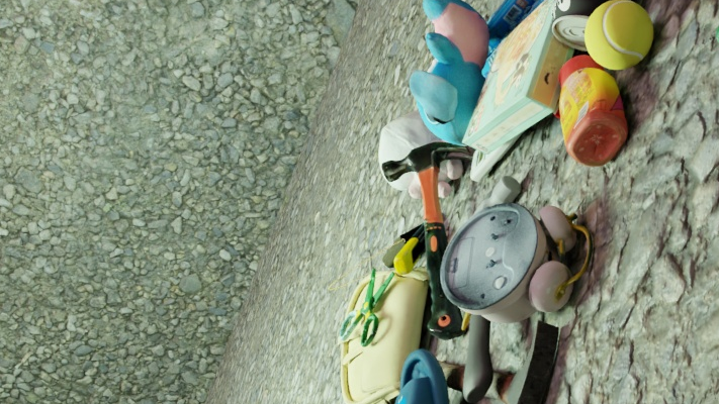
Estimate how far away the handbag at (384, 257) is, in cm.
135.3
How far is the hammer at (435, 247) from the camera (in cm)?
122.5
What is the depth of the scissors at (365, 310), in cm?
127.5
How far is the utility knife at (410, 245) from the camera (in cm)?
130.3
